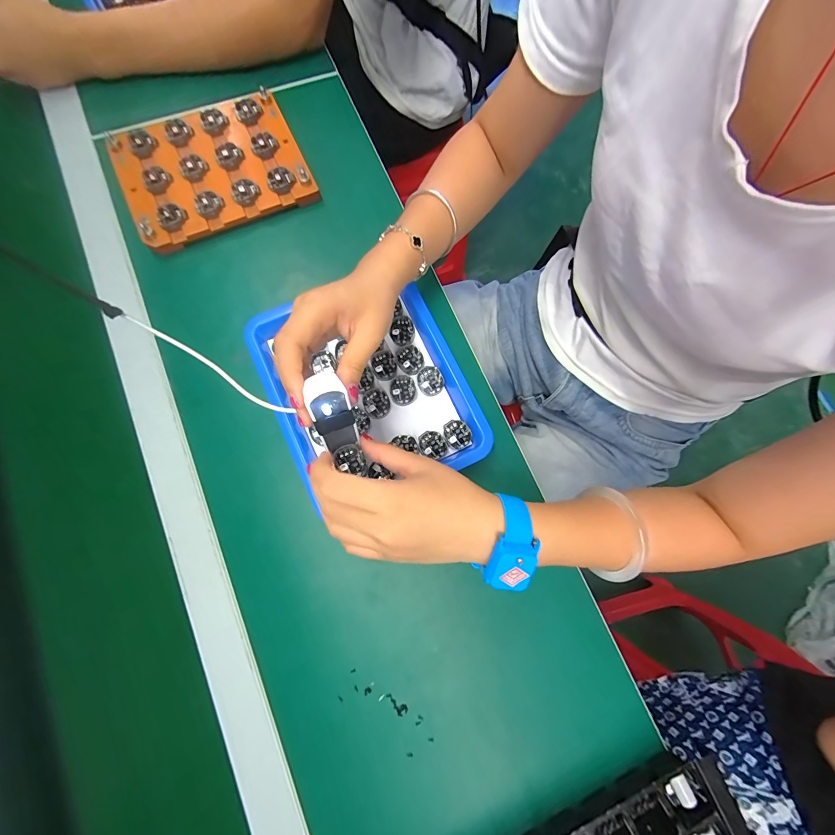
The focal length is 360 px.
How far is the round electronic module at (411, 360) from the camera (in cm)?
36.3
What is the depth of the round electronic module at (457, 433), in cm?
35.1
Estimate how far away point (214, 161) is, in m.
0.39
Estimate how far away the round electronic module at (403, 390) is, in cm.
36.0
